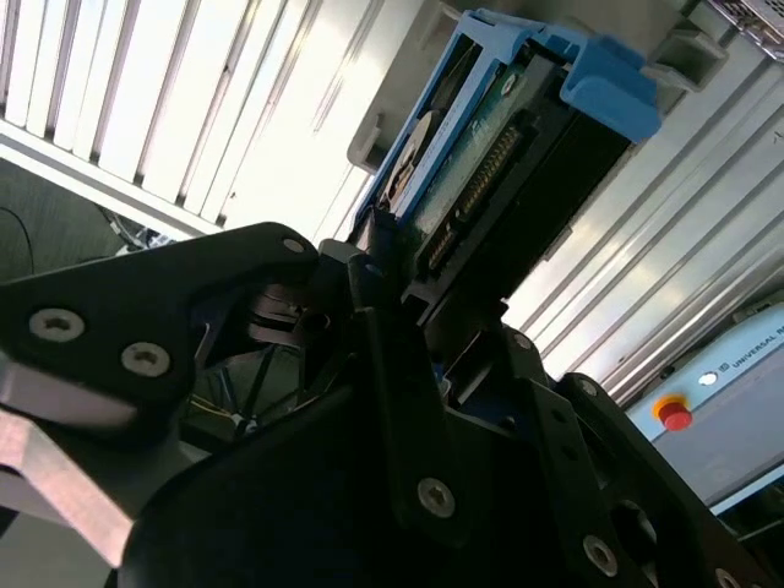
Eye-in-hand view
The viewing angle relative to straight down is 32 degrees.
